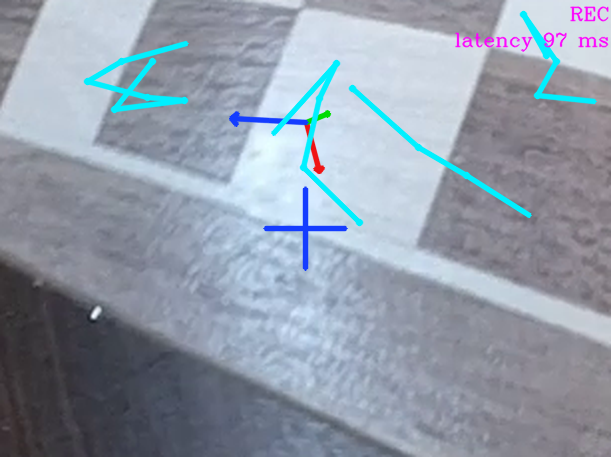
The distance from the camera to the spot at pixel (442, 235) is 9 centimetres.
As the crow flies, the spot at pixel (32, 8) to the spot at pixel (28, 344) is 8 centimetres.
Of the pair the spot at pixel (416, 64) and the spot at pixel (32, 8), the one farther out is the spot at pixel (32, 8).
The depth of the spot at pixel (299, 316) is 9 centimetres.
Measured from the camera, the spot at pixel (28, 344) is 15 centimetres away.
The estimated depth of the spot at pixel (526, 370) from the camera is 8 centimetres.
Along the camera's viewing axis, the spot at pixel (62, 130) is 12 centimetres out.
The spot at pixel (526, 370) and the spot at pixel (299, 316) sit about 3 centimetres from each other.
